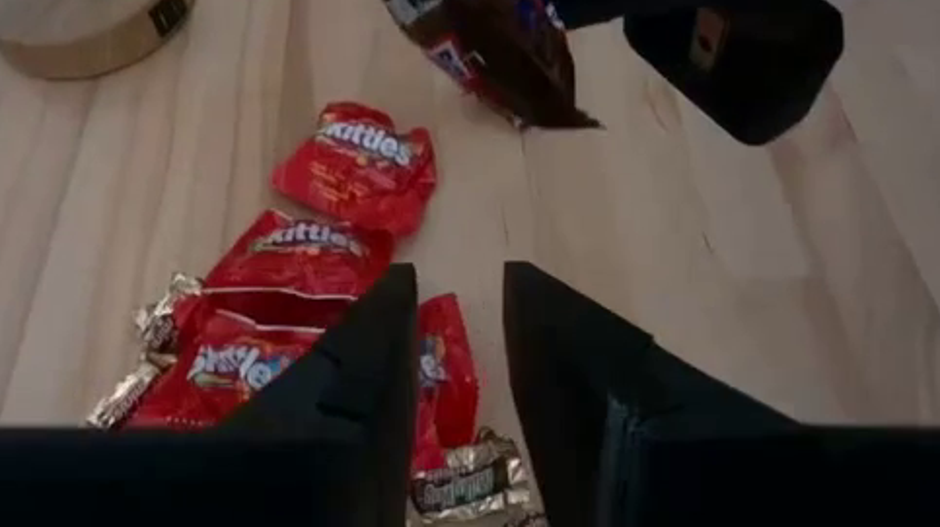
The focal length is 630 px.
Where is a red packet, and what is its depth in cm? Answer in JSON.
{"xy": [357, 174], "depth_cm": 33.2}
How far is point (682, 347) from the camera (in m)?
0.29
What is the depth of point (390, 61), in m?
0.39
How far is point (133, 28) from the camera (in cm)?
38.2
